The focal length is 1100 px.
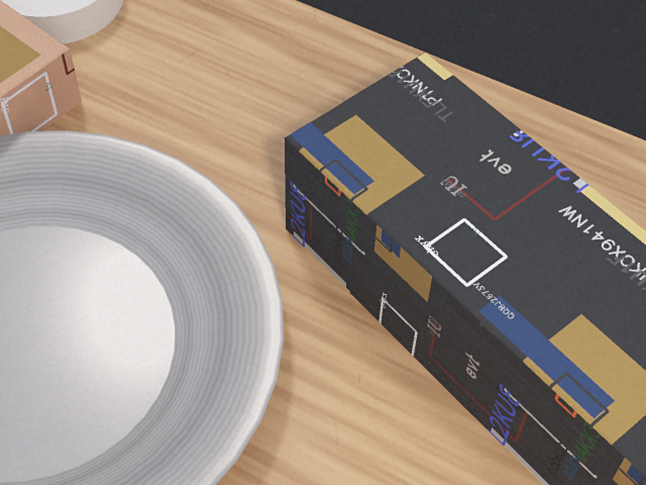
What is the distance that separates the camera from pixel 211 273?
458 millimetres

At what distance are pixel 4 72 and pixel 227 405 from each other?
186 mm

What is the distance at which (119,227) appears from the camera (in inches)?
18.77

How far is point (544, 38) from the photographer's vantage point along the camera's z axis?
1.486 meters

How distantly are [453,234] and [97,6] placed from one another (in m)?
0.240

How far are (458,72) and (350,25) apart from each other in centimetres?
6.2

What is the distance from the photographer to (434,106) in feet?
1.463

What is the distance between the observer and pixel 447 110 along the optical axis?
17.51 inches

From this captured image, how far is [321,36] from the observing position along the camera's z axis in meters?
0.557

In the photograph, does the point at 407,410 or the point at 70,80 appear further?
the point at 70,80

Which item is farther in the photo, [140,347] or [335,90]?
[335,90]

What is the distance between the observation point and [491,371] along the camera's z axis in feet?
1.315

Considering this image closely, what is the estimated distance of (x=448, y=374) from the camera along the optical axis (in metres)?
0.431

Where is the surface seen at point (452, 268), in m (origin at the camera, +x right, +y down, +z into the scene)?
(0.047, 0.009, 0.399)

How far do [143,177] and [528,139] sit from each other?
16.8cm

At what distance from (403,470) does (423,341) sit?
5.1cm

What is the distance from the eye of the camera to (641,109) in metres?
1.413

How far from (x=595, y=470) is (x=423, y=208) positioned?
0.370 ft

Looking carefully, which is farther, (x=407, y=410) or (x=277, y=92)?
(x=277, y=92)

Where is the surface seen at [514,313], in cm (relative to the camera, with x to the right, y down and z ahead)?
(6.8, 2.5, 38.8)

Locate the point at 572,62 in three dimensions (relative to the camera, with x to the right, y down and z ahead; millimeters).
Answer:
(332, -239, 1461)
